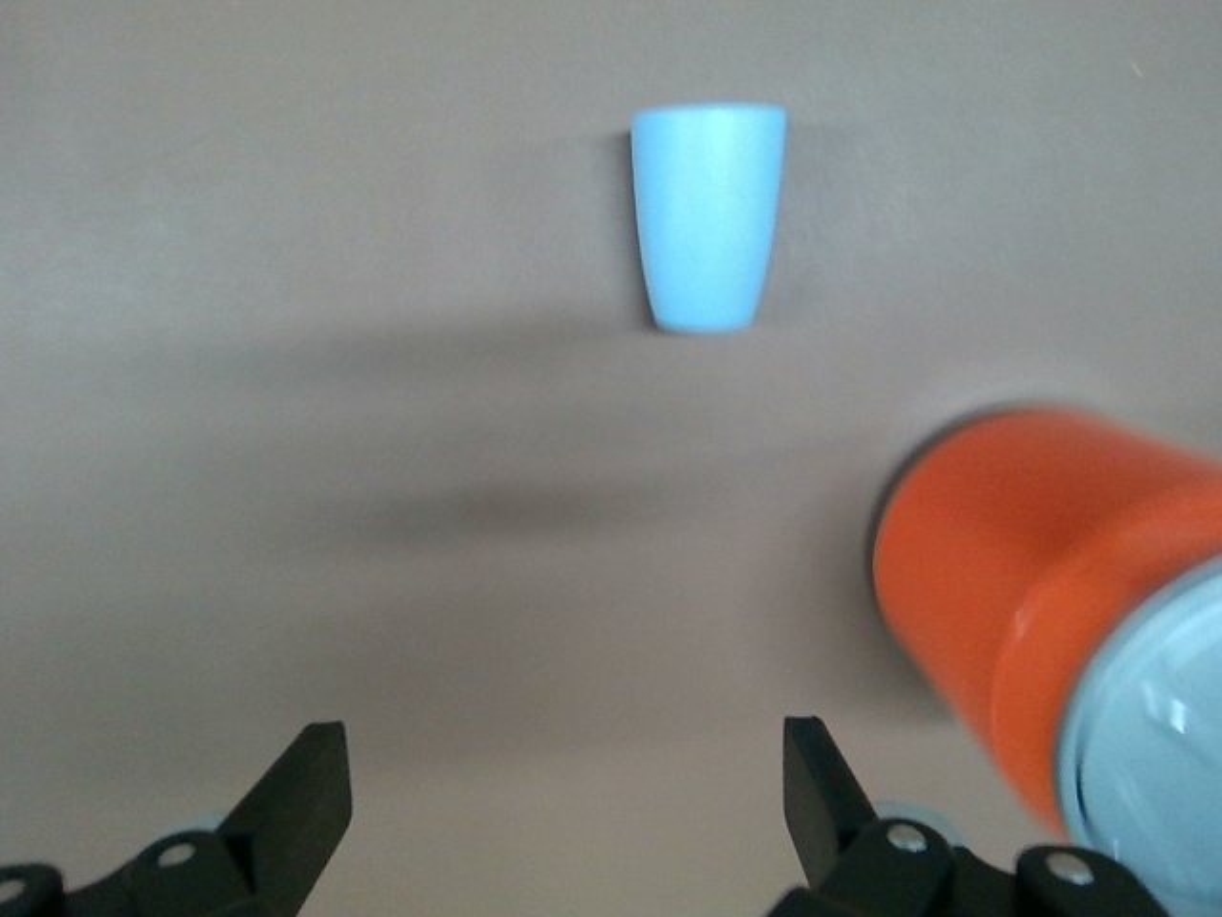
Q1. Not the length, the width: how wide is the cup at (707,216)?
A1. ~7.2 cm

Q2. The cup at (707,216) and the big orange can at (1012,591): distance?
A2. ~21.8 cm

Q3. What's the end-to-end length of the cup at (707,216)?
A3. ~10.9 cm

